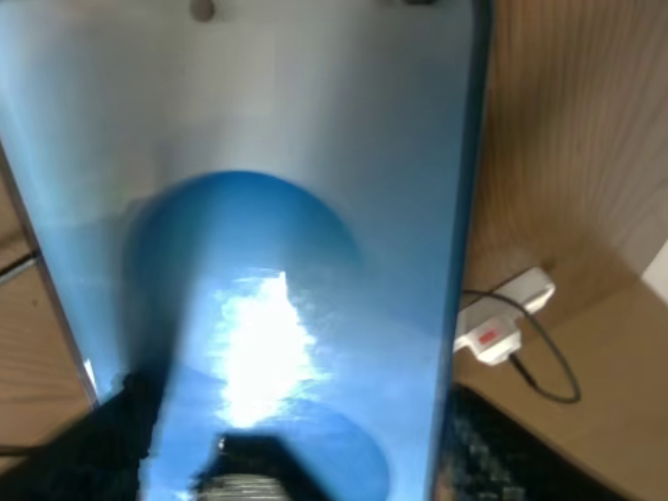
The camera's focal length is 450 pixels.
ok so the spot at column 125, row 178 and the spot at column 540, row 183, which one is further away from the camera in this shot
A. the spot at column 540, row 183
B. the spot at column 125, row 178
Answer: A. the spot at column 540, row 183
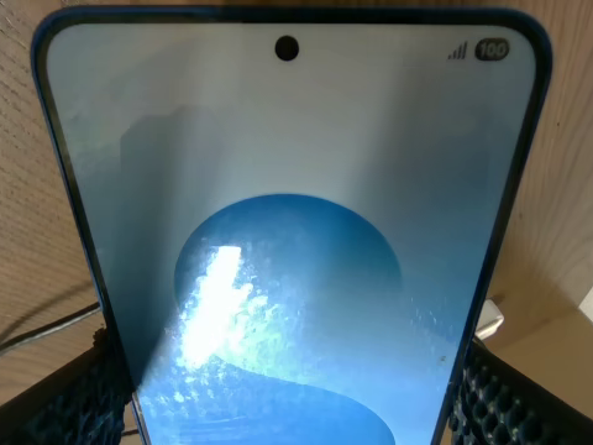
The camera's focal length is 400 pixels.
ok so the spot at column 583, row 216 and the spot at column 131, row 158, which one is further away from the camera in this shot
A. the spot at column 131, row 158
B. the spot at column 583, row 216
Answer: B. the spot at column 583, row 216
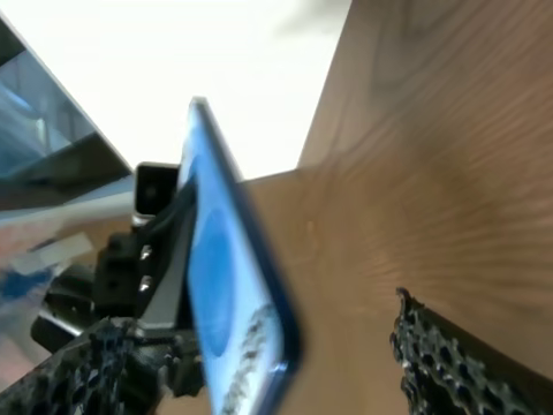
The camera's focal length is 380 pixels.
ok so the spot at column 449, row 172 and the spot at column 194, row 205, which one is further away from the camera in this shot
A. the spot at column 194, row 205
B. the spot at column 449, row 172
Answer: B. the spot at column 449, row 172
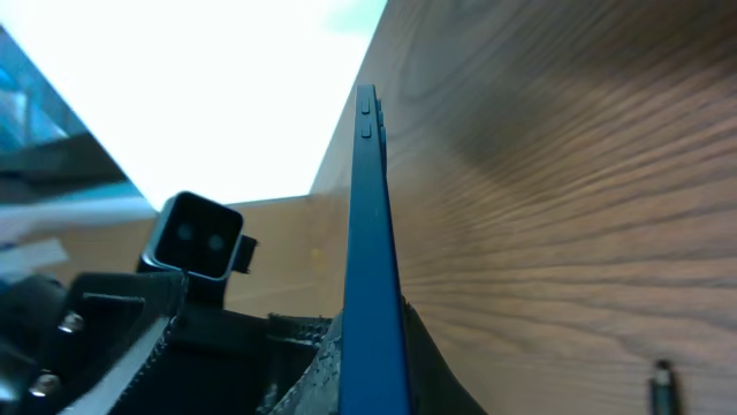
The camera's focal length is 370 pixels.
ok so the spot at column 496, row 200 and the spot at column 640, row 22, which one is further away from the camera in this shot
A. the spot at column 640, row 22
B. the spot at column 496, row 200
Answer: B. the spot at column 496, row 200
